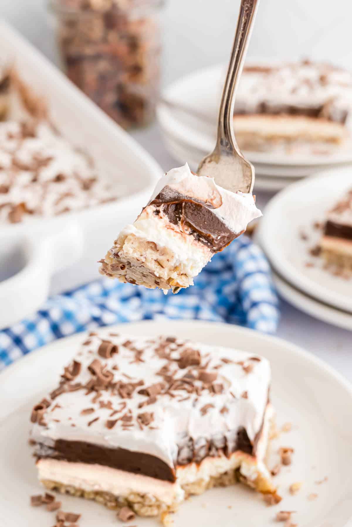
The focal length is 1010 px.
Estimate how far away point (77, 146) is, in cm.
54.5
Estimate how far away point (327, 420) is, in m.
0.394
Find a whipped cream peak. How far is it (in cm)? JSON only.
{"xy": [211, 197], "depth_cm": 32.9}
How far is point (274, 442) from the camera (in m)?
0.392
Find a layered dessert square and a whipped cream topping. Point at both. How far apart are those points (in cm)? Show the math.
Layered dessert square: pixel (155, 423), depth: about 36.2 cm
Whipped cream topping: pixel (168, 406), depth: about 36.8 cm
Difference across the image: about 0.7 cm
Depth difference = 36.8 - 36.2 = 0.6 cm
Distance = sqrt(difference across the image^2 + depth difference^2) = sqrt(0.7^2 + 0.6^2) = 0.9 cm
